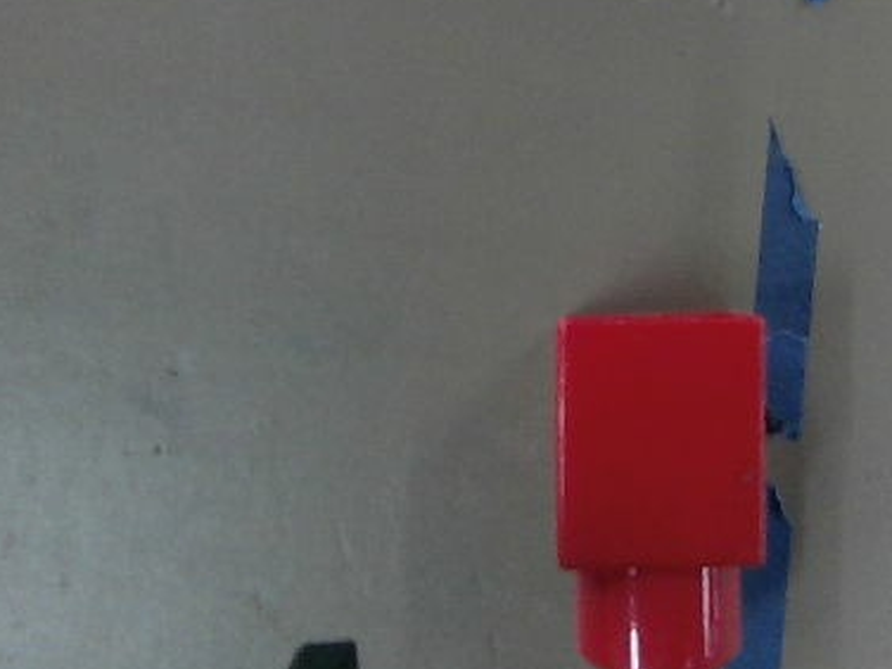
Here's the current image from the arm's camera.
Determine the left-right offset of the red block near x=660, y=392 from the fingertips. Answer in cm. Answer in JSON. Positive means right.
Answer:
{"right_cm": -0.3}
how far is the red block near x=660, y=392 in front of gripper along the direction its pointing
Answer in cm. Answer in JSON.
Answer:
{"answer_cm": 0.8}
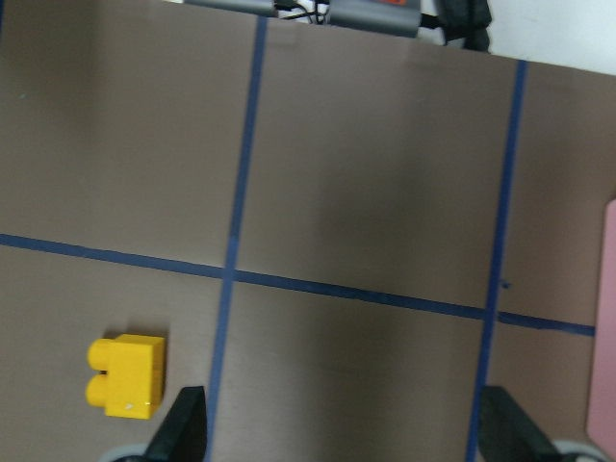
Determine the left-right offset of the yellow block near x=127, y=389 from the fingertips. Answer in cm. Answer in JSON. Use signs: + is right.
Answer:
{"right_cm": -16.8}
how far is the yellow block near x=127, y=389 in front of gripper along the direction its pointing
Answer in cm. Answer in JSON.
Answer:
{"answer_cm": 20.4}
